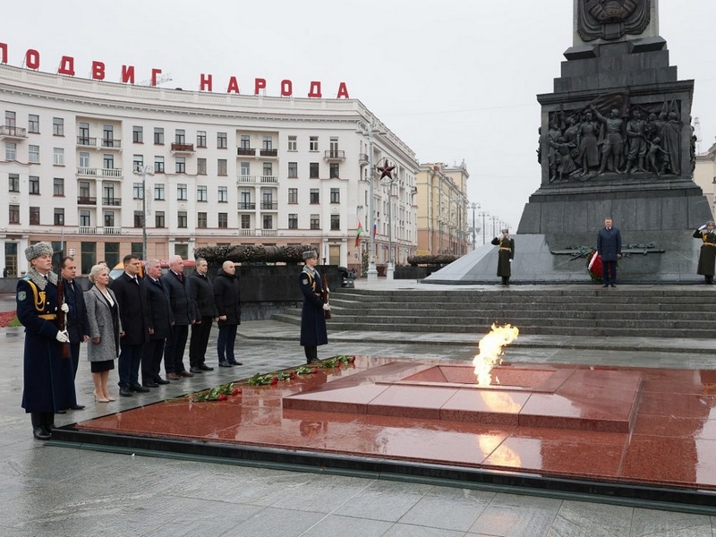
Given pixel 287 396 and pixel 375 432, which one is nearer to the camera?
pixel 375 432

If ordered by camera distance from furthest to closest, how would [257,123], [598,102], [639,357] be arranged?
[257,123]
[598,102]
[639,357]

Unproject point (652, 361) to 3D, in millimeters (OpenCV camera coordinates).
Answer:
(4445, 1400, 10594)

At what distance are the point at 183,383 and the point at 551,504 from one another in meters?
6.16

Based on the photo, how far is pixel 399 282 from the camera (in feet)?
94.2

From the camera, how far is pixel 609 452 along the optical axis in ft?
17.4

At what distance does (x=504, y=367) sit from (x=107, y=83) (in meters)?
60.6

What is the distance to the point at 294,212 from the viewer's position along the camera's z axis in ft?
229

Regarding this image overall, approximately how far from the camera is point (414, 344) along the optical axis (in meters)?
13.5

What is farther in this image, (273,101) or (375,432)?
(273,101)

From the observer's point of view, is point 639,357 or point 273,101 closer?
point 639,357

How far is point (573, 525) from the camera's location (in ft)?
13.5

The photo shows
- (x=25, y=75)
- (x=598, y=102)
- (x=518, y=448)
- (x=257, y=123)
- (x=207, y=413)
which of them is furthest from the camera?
(x=257, y=123)

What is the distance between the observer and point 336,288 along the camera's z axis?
21.1 meters

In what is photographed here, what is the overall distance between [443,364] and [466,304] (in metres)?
7.46

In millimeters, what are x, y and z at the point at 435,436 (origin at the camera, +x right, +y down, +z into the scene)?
(653, 1415, 5910)

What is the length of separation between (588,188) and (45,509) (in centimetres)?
2077

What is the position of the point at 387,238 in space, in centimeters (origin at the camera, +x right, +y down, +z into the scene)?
(328, -338, 7906)

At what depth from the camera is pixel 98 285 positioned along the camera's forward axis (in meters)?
8.24

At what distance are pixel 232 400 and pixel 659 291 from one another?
1107 cm

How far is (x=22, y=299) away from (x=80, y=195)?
5944 cm

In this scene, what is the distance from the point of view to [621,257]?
1933 centimetres

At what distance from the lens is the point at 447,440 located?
5.75m
